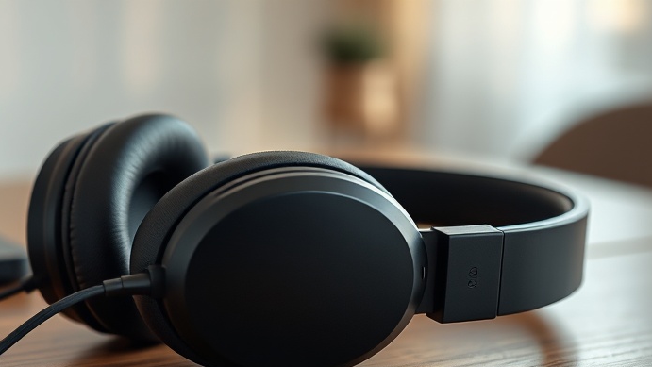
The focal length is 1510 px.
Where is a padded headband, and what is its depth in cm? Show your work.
Position in the image: (492, 241)
Edges: (358, 165), (582, 273)
Apparent size = sqrt((582 - 358)^2 + (273 - 165)^2) = 249 px
True size: about 8.8 cm
Distance from the camera = focal length * true size / apparent size = 1510 * 8.8 / 249 = 53.4 cm
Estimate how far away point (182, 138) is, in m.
0.58
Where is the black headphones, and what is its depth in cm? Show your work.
Position in the image: (288, 246)
Edges: (27, 231), (582, 265)
Apparent size = sqrt((582 - 27)^2 + (265 - 231)^2) = 556 px
True size: about 18.0 cm
Distance from the camera = focal length * true size / apparent size = 1510 * 18.0 / 556 = 48.9 cm
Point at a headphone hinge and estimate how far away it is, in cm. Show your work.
Position in the image: (464, 273)
Edges: (459, 321), (472, 225)
Apparent size = sqrt((472 - 459)^2 + (321 - 225)^2) = 97 px
True size: about 3.2 cm
Distance from the camera = focal length * true size / apparent size = 1510 * 3.2 / 97 = 49.8 cm
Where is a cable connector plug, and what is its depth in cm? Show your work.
Position in the image: (138, 284)
Edges: (105, 289), (163, 279)
Apparent size = sqrt((163 - 105)^2 + (289 - 279)^2) = 59 px
True size: about 1.9 cm
Distance from the camera = focal length * true size / apparent size = 1510 * 1.9 / 59 = 48.6 cm
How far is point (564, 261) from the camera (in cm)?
54.1
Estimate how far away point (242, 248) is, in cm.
47.2
